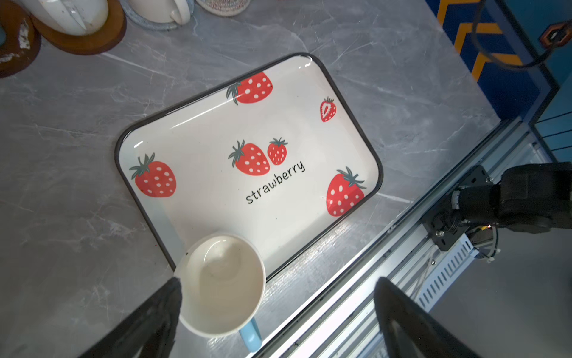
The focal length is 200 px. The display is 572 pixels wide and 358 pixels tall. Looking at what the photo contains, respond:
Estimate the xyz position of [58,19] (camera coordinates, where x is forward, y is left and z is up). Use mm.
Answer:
(215, 238, 157)

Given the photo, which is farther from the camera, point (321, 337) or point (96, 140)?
point (321, 337)

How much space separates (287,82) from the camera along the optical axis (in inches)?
13.93

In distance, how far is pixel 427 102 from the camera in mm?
433

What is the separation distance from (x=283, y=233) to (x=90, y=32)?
0.378 metres

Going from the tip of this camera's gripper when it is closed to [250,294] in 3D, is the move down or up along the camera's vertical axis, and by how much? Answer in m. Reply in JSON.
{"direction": "down", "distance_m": 0.065}

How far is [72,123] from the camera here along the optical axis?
10.68 inches

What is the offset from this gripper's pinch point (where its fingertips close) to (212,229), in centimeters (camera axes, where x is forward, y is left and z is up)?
(19.2, 9.4, -2.1)

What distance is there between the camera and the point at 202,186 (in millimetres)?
293

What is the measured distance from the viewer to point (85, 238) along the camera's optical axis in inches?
9.97

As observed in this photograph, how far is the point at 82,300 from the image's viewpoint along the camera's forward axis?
24.2cm

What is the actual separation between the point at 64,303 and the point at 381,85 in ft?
1.925

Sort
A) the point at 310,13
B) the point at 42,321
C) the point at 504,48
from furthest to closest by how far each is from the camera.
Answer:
the point at 504,48 → the point at 310,13 → the point at 42,321

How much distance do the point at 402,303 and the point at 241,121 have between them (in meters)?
0.298

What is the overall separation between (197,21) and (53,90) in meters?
0.227

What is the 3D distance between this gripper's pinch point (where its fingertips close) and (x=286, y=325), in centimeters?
25.3

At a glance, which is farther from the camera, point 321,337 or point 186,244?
point 321,337

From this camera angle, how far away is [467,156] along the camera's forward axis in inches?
17.04

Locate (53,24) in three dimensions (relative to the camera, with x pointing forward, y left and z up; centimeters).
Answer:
(23.4, 26.4, 16.5)

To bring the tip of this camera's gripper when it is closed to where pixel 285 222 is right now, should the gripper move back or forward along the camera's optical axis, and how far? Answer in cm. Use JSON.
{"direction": "forward", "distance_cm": 21.9}

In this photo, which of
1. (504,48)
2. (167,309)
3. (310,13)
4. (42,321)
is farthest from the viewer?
(504,48)

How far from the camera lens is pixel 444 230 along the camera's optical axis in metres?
0.367

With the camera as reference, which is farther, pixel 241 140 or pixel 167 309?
pixel 241 140

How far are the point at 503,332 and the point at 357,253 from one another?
327mm

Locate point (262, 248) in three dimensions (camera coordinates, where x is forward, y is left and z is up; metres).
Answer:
(0.298, 0.025, -0.102)

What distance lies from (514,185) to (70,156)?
24.28 inches

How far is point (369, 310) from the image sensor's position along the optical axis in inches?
12.81
